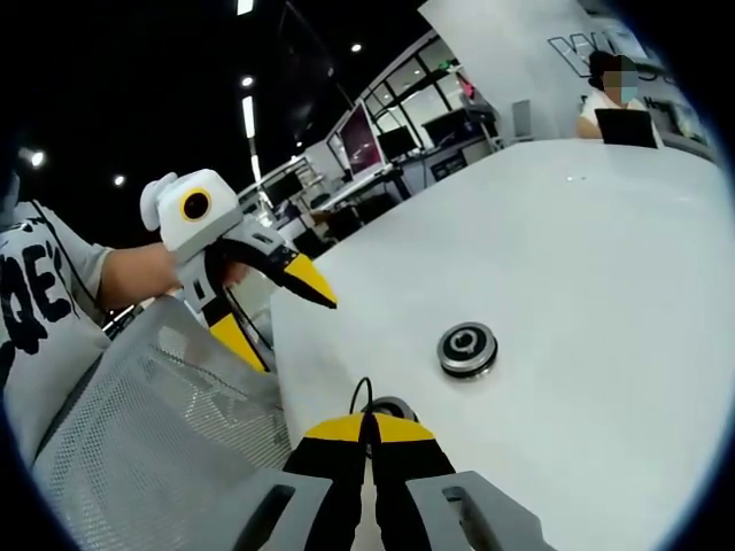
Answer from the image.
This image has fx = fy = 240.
depth check: the surface at (549, 434) beyond the surface at (379, 406)?
No
Can you tell how far the surface at (510, 110) is from the camera? Report lengths in meters. Round it.
Approx. 1.45 meters
Guess how far the surface at (493, 222) is from the lens. Report lengths in meters. Round it.
Approx. 0.32 meters
What is the depth separation between the surface at (241, 260) and the surface at (252, 180), the farther of the two? Report lengths in meters. Round it.
Approx. 4.01 meters
Along the viewing direction, how far away is the surface at (507, 392)? Report lengths in meters. Round it.
Approx. 0.13 meters
How distant is the surface at (510, 110) from the surface at (507, 392)? Report lengths in meters. Round it.
Approx. 2.48 meters
